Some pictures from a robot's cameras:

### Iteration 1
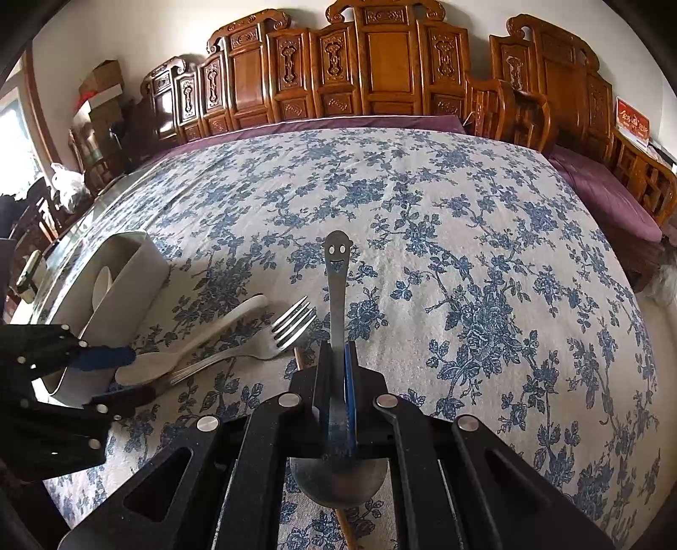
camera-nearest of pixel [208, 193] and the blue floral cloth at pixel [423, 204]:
The blue floral cloth at pixel [423, 204]
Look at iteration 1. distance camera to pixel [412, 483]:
1.8 inches
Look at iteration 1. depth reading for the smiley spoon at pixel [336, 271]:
5.6 inches

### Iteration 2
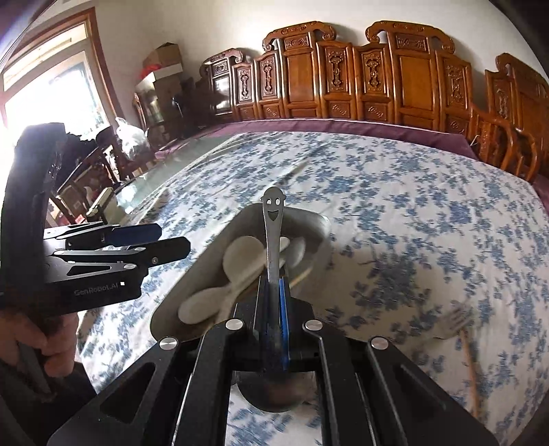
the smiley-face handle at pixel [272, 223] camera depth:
5.4 inches
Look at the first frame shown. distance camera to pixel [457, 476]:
2.1 inches
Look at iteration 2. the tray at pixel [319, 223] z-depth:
9.3 inches
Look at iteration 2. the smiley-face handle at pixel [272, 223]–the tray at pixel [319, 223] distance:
4.4 inches
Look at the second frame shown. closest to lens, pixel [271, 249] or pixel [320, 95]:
Pixel [271, 249]
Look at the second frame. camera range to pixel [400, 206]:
11.6 inches
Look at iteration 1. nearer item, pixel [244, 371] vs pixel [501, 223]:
Pixel [244, 371]
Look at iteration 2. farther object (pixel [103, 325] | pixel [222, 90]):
Pixel [222, 90]
